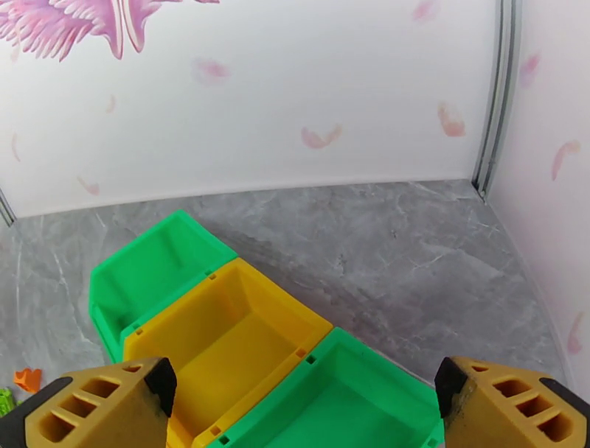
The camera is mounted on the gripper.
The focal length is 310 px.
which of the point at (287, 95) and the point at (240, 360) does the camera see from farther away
the point at (287, 95)
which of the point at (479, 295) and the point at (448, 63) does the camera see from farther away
the point at (448, 63)
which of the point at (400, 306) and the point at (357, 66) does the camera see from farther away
the point at (357, 66)
